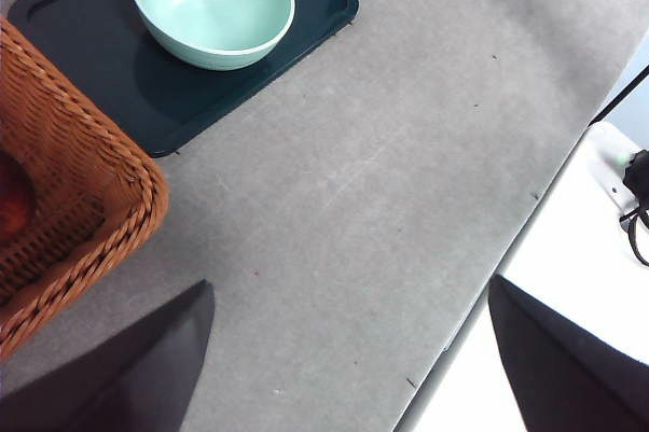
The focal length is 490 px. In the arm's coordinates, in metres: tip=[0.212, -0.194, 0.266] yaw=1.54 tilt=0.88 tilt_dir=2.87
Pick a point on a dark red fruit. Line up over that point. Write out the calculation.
Dark red fruit: pixel (12, 199)
Spot straight below the gripper: (255, 380)
Error right in the image ≈ -0.149 m
Error up in the image ≈ 0.083 m
Image right, in the arm's axes = (cos(yaw), sin(yaw)) = (cos(1.54), sin(1.54)) = (0.031, 1.000)
Image up, in the arm's axes = (-sin(yaw), cos(yaw)) = (-1.000, 0.031)
Move = error right * image right + error up * image up = -0.149 * (0.031, 1.000) + 0.083 * (-1.000, 0.031) = (-0.088, -0.146) m
Target = tip + move = (0.212, -0.194) + (-0.088, -0.146) = (0.124, -0.340) m
Length of the move = sqrt((-0.088)^2 + (-0.146)^2) = 0.170 m
Already lined up (within 0.02 m)? 0.170 >= 0.02, so no
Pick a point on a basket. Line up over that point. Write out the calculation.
Basket: pixel (98, 195)
Spot straight below the gripper: (255, 380)
Error right in the image ≈ -0.115 m
Error up in the image ≈ 0.107 m
Image right, in the arm's axes = (cos(yaw), sin(yaw)) = (cos(1.54), sin(1.54)) = (0.031, 1.000)
Image up, in the arm's axes = (-sin(yaw), cos(yaw)) = (-1.000, 0.031)
Move = error right * image right + error up * image up = -0.115 * (0.031, 1.000) + 0.107 * (-1.000, 0.031) = (-0.111, -0.112) m
Target = tip + move = (0.212, -0.194) + (-0.111, -0.112) = (0.101, -0.306) m
Length of the move = sqrt((-0.111)^2 + (-0.112)^2) = 0.158 m
Already lined up (within 0.02 m)? 0.158 >= 0.02, so no
